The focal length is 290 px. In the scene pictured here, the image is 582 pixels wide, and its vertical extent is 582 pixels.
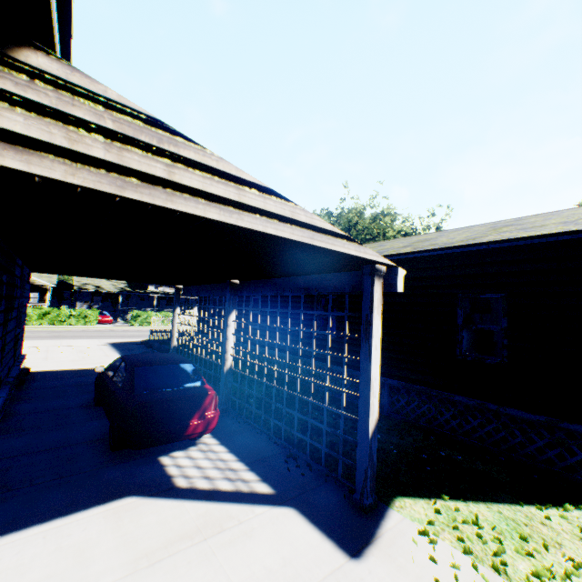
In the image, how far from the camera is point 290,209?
3.30 meters

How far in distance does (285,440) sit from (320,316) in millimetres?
5224

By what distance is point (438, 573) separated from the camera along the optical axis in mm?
3338

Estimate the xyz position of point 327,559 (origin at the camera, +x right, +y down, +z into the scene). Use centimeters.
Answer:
(44, 318, 344)

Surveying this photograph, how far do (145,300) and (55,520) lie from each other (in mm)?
52564

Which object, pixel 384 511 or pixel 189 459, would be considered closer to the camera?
pixel 384 511

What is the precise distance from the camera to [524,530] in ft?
13.5

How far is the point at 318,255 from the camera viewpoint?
4.10 metres

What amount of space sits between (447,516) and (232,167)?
18.4 feet

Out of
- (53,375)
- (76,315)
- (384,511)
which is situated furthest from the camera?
(76,315)

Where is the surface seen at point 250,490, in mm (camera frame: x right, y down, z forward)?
(-649, 3202, 4668)

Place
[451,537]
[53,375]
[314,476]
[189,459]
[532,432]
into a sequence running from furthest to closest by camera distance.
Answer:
[53,375]
[532,432]
[189,459]
[314,476]
[451,537]

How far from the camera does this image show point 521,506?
464 centimetres

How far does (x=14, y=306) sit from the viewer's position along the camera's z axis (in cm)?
623

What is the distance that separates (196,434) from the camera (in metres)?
5.82

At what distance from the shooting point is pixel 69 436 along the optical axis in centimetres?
619

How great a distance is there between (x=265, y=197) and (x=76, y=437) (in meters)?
6.62

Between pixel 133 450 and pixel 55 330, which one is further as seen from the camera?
pixel 55 330

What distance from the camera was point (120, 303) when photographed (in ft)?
146

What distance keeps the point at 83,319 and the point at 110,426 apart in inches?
1241

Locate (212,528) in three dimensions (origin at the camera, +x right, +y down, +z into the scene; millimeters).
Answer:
(-1033, 3124, 3822)

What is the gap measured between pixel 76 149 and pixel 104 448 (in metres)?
5.92
